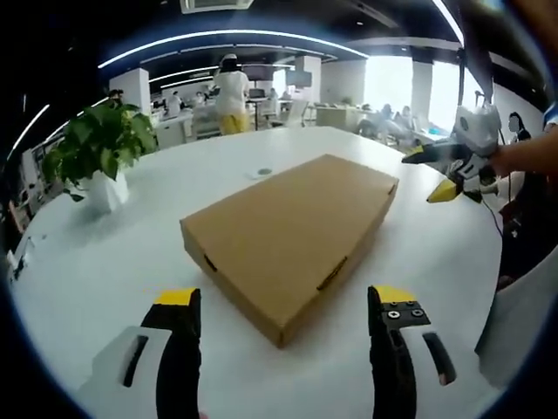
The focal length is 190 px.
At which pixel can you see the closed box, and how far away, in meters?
(292, 236), 0.164 meters

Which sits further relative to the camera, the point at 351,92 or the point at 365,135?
the point at 351,92

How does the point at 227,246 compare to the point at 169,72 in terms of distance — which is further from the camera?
the point at 169,72

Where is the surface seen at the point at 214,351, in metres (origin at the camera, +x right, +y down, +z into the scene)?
(-0.075, 0.151, 0.140)

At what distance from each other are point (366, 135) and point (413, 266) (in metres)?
4.202

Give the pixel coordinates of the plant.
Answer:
(94,148)

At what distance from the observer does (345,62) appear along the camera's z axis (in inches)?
168.51

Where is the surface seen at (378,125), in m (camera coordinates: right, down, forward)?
(2.033, -1.809, 3.364)

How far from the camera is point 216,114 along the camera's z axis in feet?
8.071

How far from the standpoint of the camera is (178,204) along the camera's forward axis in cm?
36.4

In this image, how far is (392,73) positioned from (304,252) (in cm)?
563.0

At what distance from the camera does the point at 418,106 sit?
313.7cm

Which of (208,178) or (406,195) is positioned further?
(208,178)

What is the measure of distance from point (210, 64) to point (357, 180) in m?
6.579

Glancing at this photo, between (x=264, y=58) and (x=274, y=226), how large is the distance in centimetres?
684.0

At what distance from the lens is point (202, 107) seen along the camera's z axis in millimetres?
2442

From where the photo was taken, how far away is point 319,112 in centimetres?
391.1

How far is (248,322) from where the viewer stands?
0.174 meters

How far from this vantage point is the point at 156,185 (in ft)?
1.477
